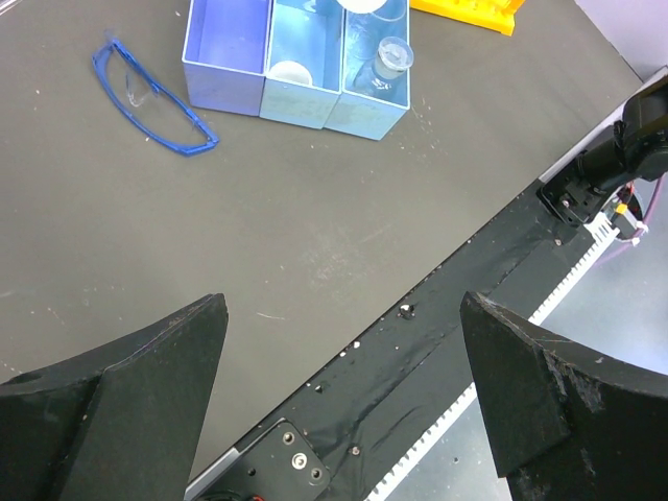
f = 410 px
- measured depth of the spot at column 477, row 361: 13 cm
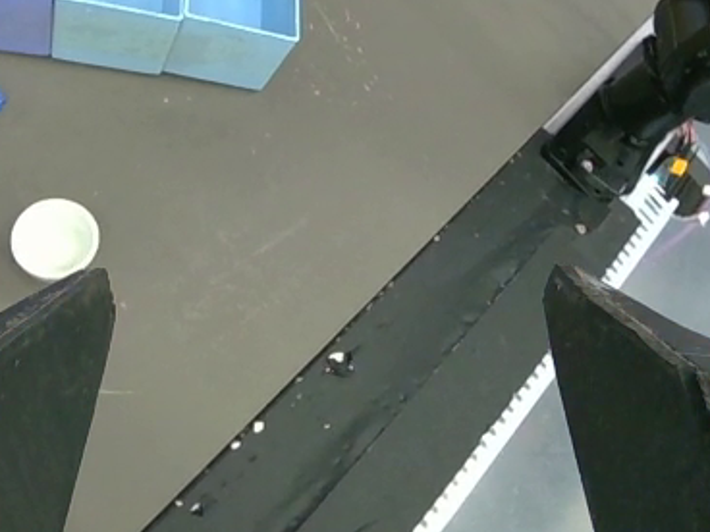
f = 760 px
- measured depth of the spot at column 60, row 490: 12 cm
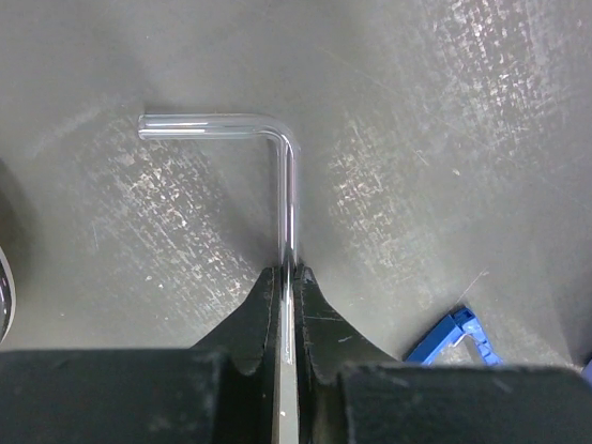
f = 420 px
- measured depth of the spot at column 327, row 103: 12 cm
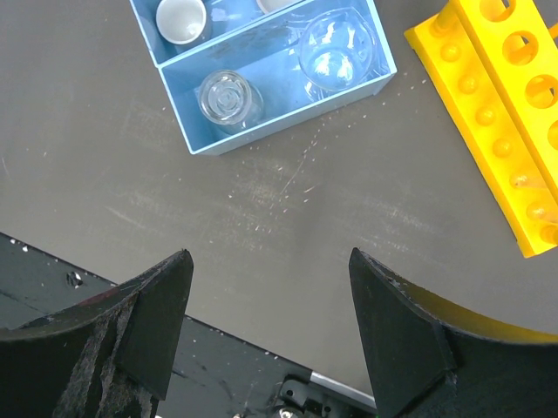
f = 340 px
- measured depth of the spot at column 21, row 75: 36 cm
